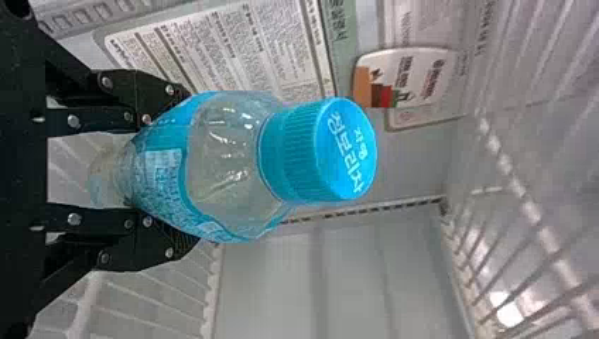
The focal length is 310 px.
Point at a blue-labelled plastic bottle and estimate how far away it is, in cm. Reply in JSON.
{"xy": [238, 157], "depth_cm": 10.3}
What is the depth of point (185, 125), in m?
0.112
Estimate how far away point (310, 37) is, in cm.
19.6
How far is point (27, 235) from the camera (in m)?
0.083
